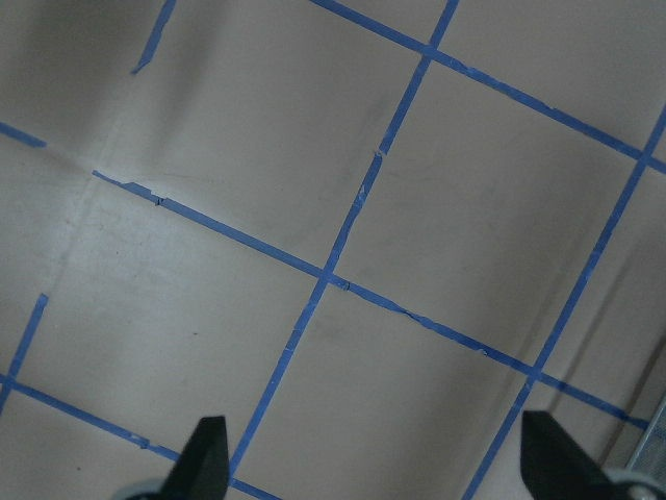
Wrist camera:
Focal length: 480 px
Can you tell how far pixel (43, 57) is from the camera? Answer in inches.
19.3 inches
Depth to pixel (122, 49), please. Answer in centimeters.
48.8 centimeters
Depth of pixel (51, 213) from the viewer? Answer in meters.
0.500 meters
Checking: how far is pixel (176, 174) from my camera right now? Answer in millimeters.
493 millimeters
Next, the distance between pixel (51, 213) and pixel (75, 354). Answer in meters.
0.151 meters
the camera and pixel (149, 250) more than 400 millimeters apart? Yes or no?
yes
